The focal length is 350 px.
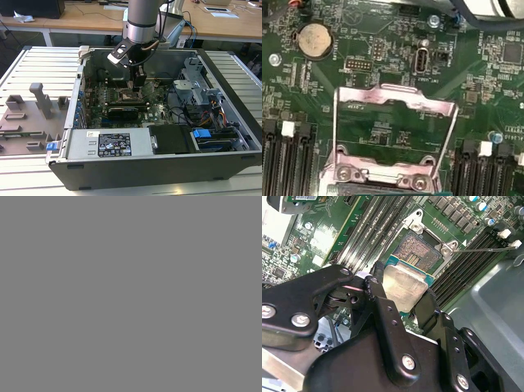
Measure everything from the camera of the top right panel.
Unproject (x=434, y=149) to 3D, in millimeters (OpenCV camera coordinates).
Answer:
(26, 32, 216)

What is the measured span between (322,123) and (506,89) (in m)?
0.118

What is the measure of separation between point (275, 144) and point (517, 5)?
18.0cm

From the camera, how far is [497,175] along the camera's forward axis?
0.696ft

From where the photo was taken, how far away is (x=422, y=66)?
8.02 inches

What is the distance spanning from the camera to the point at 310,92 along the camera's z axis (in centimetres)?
21.4

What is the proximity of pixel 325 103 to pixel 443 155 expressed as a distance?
0.264ft

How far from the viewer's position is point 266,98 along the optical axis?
21.2 cm

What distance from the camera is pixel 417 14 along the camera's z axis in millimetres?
215

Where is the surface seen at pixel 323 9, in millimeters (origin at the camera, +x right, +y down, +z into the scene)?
(-43, -55, 215)

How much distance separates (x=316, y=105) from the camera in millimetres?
213

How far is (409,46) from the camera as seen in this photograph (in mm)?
217

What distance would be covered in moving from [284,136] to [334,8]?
0.277 ft

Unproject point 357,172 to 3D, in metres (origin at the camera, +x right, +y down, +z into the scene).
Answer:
(-0.022, 0.045, 0.207)

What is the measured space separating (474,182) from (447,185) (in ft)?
0.055

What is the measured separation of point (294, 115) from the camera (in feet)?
0.698

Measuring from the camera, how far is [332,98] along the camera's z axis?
214 millimetres

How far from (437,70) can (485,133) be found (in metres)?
0.049
